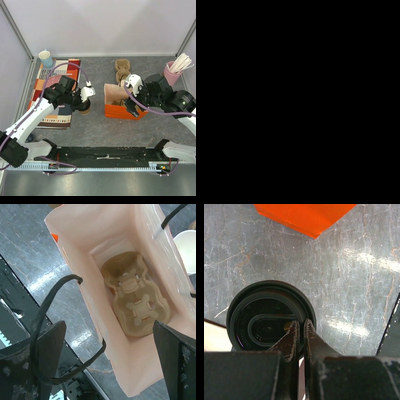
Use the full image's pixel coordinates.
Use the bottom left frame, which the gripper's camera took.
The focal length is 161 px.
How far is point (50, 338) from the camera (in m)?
0.113
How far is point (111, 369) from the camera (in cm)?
43.7
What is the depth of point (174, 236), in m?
0.435
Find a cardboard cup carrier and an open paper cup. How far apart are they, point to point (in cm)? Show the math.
Cardboard cup carrier: pixel (134, 295), depth ≈ 34.5 cm
Open paper cup: pixel (193, 249), depth ≈ 36.3 cm
Gap across the image ≈ 17.3 cm
Depth gap = 36.3 - 34.5 = 1.8 cm
Straight-line distance = √(gap across the image² + depth gap²) = √(17.3² + 1.8²) = 17.4 cm
